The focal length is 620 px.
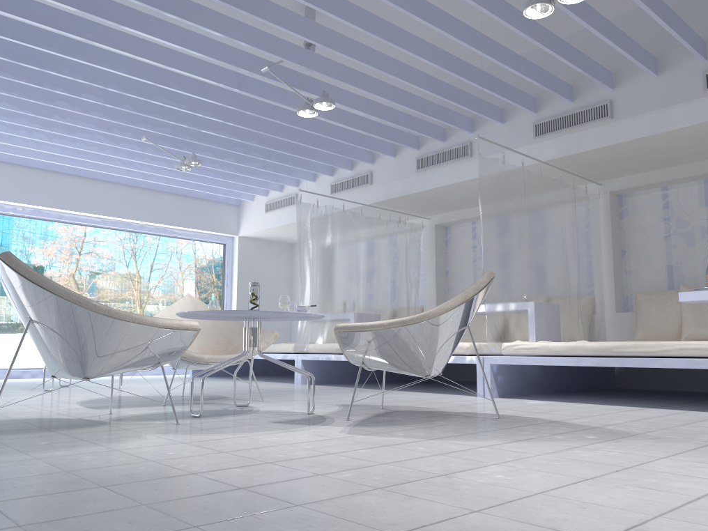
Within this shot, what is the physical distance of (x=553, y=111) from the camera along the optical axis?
544 centimetres

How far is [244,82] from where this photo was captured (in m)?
5.13

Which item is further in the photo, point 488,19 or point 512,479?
point 488,19

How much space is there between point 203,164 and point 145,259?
3379mm

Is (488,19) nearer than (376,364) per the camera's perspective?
No

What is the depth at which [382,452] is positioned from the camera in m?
2.07

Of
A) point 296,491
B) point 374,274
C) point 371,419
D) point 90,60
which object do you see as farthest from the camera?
point 374,274

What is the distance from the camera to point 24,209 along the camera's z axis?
7.28 metres

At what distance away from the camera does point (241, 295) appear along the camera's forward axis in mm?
9021

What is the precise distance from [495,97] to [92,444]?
4898 millimetres

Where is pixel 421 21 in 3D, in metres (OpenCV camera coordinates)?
(0.44, -1.58, 4.01)

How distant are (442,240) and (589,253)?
2214 millimetres

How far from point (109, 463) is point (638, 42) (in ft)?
16.1

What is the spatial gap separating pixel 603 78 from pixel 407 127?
1.80 m

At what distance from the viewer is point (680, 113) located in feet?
15.2

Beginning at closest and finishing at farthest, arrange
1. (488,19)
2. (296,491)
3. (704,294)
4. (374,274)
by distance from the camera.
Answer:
(296,491)
(704,294)
(488,19)
(374,274)

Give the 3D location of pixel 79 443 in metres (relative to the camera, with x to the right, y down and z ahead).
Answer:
(-1.00, 0.65, 2.24)

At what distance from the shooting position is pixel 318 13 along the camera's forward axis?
508cm

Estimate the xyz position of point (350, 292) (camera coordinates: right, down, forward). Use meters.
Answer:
(-0.04, 0.29, 6.68)

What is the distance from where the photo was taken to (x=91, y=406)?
3.69 meters

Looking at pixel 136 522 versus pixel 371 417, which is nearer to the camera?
pixel 136 522

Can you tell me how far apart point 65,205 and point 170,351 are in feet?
17.9

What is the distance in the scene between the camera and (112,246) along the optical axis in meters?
9.60
